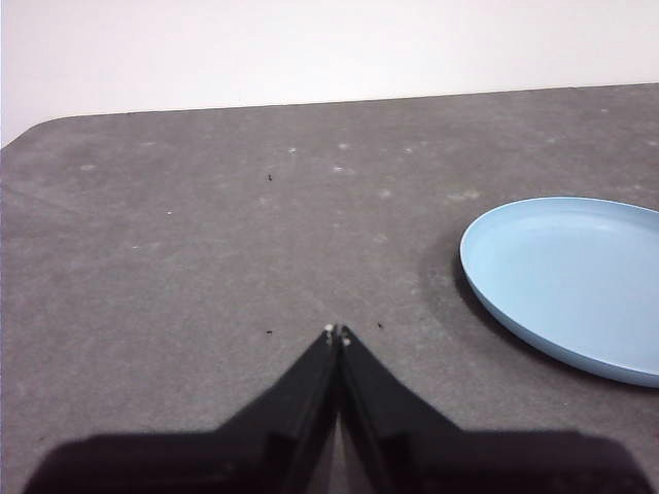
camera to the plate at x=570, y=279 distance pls Approximately 13.3 in.
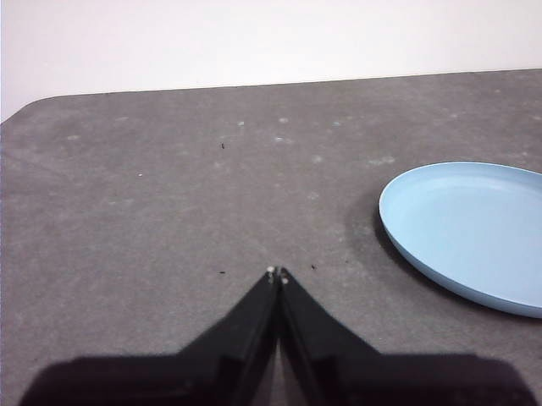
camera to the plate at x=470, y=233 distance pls Approximately 13.2 in.
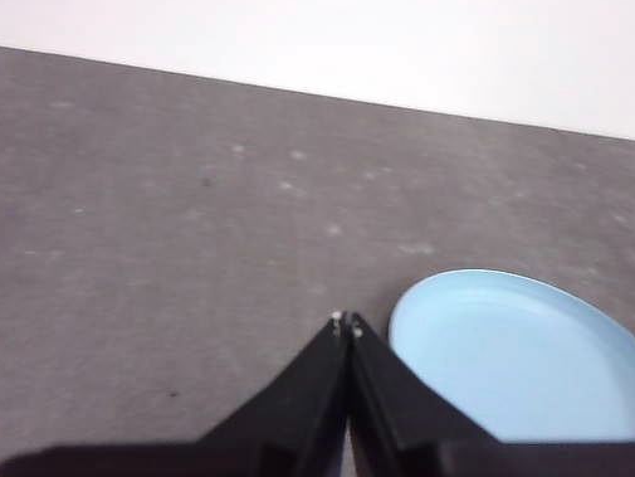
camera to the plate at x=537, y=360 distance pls Approximately 16.2 in.
